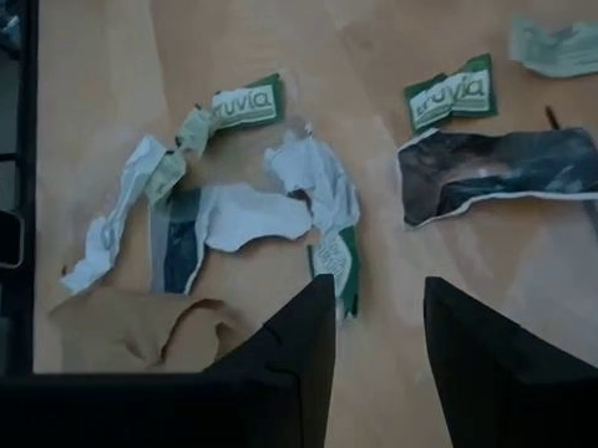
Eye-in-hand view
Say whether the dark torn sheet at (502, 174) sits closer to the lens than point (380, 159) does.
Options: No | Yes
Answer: Yes
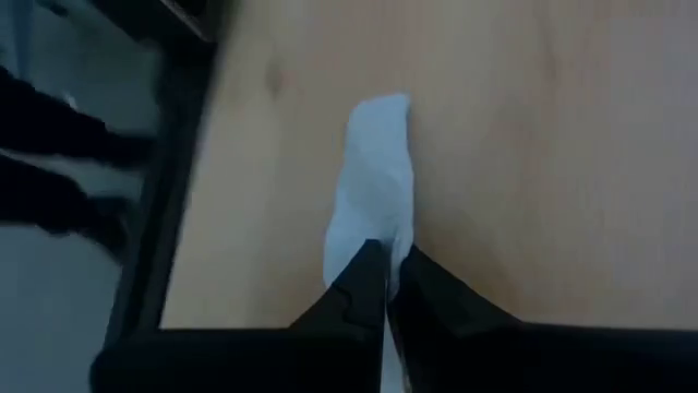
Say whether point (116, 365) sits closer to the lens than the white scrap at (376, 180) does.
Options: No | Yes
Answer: Yes
